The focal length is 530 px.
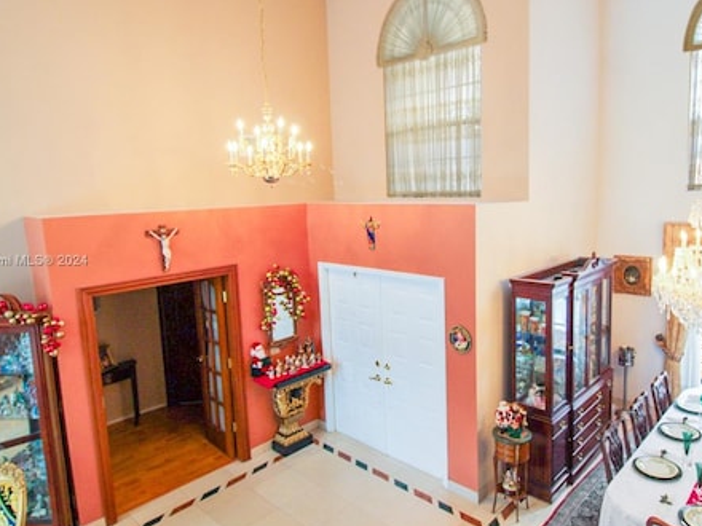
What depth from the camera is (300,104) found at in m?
7.89

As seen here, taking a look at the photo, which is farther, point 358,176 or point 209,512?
point 358,176

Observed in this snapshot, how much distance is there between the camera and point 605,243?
23.7 ft

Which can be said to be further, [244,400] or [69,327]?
[244,400]

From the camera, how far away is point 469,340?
532 cm

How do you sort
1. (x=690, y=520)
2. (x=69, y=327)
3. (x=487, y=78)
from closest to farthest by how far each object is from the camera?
(x=690, y=520) → (x=69, y=327) → (x=487, y=78)

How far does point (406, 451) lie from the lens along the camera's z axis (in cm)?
632

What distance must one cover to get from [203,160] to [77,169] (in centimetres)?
148

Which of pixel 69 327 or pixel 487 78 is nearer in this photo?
pixel 69 327

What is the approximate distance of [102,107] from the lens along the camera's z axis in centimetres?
609

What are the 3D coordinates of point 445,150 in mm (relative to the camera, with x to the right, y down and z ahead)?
(1275, -1496, 6921)

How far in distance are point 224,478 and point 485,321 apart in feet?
11.8

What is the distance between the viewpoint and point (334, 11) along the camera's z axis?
8.00 m

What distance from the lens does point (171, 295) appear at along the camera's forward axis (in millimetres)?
8434

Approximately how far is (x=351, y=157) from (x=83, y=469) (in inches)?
208

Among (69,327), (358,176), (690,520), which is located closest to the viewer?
(690,520)

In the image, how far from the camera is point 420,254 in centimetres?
566

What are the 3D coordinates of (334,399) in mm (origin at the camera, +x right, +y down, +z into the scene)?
(-209, 1858, 7228)

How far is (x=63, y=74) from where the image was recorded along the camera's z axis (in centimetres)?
581

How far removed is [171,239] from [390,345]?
2715mm

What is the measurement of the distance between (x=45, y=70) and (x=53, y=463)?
3.93 metres

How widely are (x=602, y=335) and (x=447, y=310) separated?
7.33ft

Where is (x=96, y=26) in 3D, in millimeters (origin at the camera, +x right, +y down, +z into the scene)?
(-2751, -2584, 5990)
